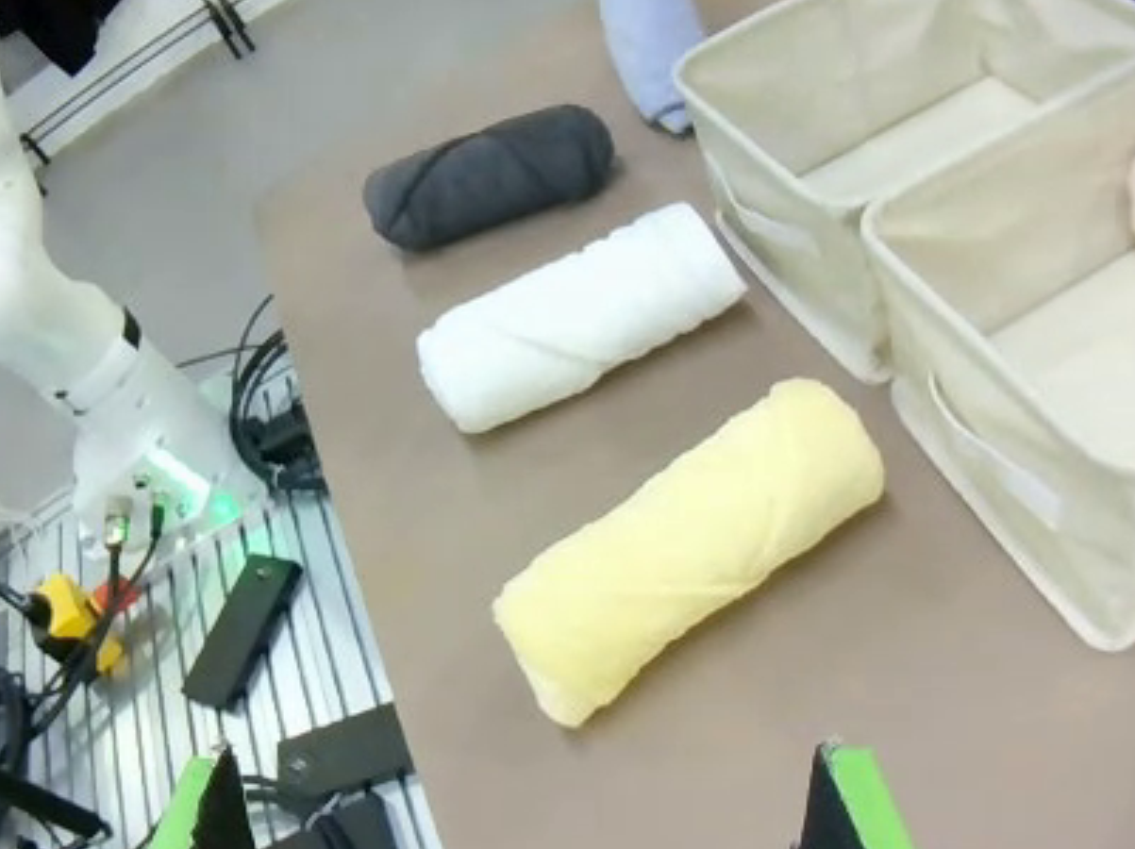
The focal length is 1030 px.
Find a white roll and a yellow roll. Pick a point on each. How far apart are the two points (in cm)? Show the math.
White roll: at (533, 343), depth: about 65.9 cm
Yellow roll: at (791, 465), depth: about 51.4 cm
Offset in the image plane: about 15.3 cm
Depth offset = 65.9 - 51.4 = 14.5 cm
Total distance = sqrt(offset in the image plane^2 + depth offset^2) = sqrt(15.3^2 + 14.5^2) = 21.1 cm
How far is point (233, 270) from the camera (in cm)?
279.0
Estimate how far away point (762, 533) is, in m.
0.515
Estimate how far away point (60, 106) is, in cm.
396.1
